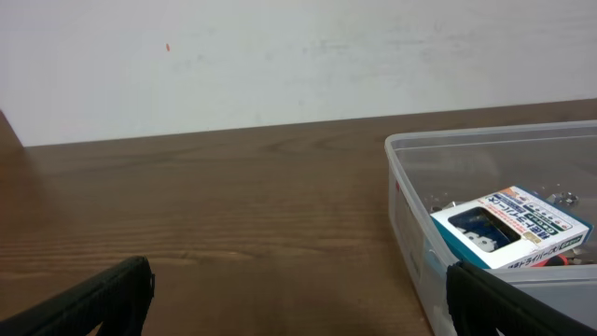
remaining stroke from the jaw tips to the container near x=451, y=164: 0.24 m
the container left-right relation to gripper: right
